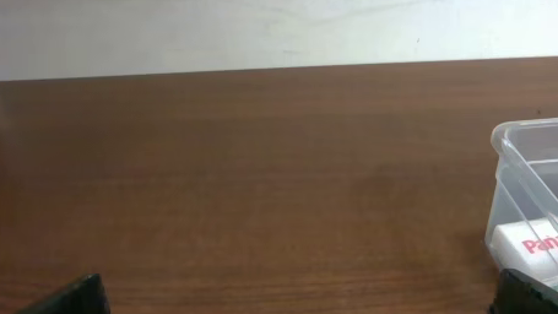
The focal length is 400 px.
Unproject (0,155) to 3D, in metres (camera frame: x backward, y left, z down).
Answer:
(-0.484, 0.325, -0.002)

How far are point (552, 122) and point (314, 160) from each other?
0.218 metres

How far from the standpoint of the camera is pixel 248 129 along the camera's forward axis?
47.8 cm

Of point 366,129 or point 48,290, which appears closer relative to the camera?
point 48,290

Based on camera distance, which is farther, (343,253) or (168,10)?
(168,10)

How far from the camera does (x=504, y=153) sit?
24.6 centimetres

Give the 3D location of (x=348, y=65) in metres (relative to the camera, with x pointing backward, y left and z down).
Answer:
(-0.607, -0.108, -0.141)

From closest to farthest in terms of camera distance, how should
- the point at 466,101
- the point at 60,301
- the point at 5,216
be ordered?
the point at 60,301 → the point at 5,216 → the point at 466,101

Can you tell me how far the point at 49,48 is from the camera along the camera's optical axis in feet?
2.093

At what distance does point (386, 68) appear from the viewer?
0.587 meters

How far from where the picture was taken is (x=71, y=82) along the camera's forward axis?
645mm

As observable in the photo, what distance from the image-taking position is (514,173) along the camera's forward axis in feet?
0.759

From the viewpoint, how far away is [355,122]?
1.539 feet

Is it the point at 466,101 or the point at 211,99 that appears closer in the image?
the point at 466,101

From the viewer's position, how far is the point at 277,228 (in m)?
0.340

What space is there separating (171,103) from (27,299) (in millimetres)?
308

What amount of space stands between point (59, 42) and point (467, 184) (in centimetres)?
61.6

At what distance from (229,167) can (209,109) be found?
138mm

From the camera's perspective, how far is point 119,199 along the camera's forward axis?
393 millimetres

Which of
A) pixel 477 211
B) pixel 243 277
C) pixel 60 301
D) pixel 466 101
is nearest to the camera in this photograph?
pixel 60 301

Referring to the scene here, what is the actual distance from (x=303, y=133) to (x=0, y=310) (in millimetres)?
314

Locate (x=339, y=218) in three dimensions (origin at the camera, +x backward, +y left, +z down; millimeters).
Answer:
(-340, -52, 53)
